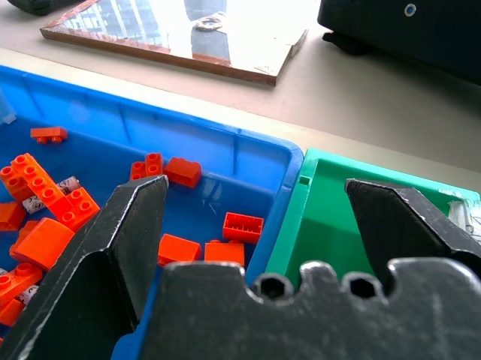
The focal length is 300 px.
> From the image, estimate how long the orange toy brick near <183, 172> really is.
3.1 cm
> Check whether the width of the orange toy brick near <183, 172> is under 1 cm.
no
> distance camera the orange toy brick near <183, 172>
25.2 cm
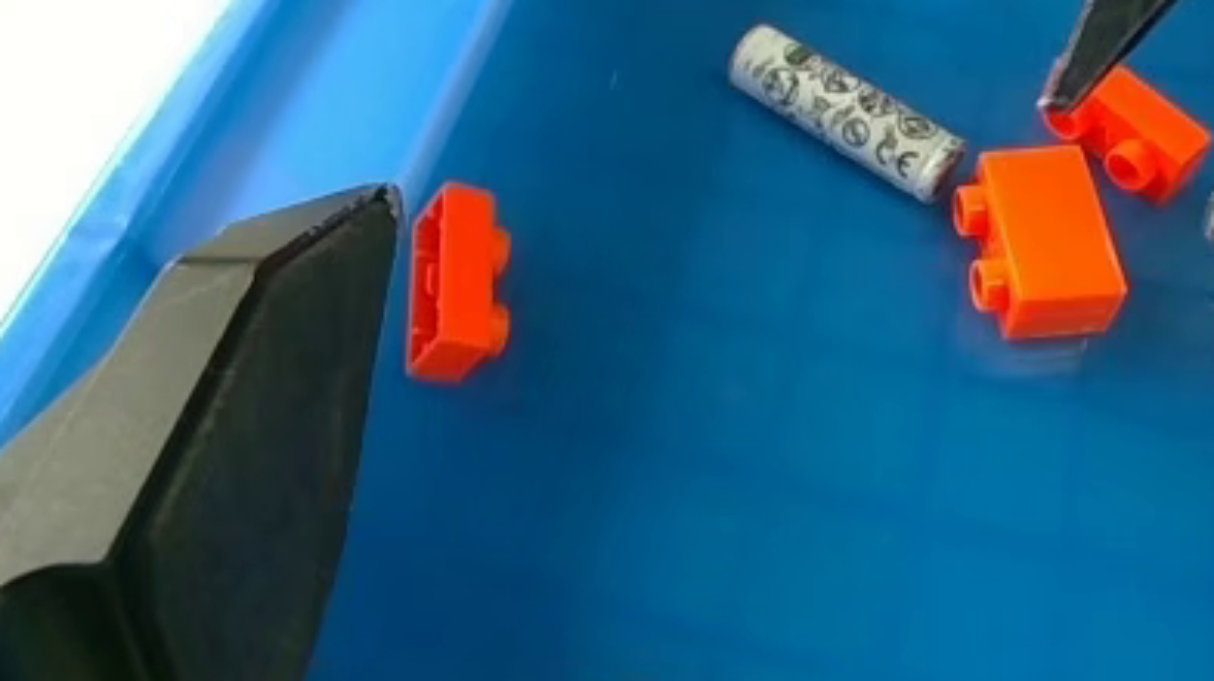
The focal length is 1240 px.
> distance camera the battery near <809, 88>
22.4 cm
